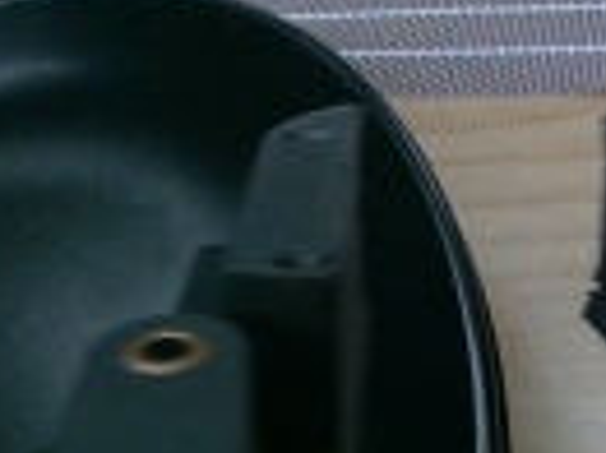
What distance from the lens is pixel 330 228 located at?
0.083 meters

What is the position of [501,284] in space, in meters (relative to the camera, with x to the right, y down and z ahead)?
(0.039, 0.011, 0.195)

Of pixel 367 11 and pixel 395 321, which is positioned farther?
pixel 367 11

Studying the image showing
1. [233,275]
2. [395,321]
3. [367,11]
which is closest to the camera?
[233,275]

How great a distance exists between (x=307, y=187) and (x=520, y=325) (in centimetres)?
10.9

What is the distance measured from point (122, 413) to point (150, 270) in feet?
0.482

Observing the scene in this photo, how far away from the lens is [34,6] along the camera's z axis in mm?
227

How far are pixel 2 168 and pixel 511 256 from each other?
0.385 ft

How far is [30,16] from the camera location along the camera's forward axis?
228mm

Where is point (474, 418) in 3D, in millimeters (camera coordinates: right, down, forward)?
(23, 25, 134)

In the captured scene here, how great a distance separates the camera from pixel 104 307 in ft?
0.703

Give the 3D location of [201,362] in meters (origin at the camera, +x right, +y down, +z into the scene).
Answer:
(-0.007, 0.009, 0.073)

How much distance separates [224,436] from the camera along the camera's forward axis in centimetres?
6.5

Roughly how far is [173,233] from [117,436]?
0.150 meters

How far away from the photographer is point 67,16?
225mm

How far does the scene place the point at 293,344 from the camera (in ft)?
0.256

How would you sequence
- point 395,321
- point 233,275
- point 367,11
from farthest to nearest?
point 367,11, point 395,321, point 233,275

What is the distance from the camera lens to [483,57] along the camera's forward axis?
225mm

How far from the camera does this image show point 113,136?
227 millimetres
